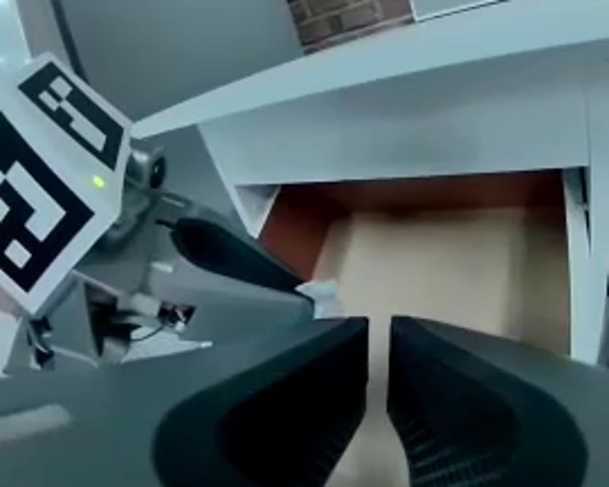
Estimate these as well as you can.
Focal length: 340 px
Q: Give me the depth of the drawer located at (455, 259). [centimetres] Just the number.
A: 30.8
Q: Of the two, point (277, 122) and point (369, 133), which one is farther back?
A: point (277, 122)
Q: In this image, is point (140, 286) over 10 cm away from the camera? Write 1 for yes and 0 for no.
A: 1
